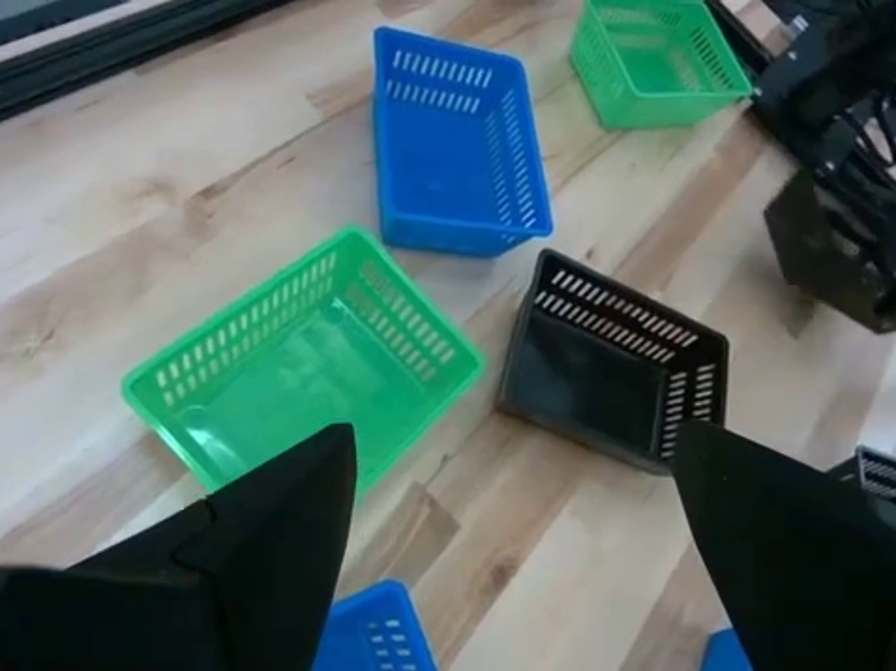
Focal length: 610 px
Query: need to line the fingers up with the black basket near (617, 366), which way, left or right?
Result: right
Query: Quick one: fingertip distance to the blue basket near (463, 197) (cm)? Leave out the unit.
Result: 37.5
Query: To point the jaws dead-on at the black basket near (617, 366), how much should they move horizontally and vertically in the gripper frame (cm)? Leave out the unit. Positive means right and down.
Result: (10.8, 11.7)
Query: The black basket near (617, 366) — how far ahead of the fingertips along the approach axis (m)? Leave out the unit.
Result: 0.329
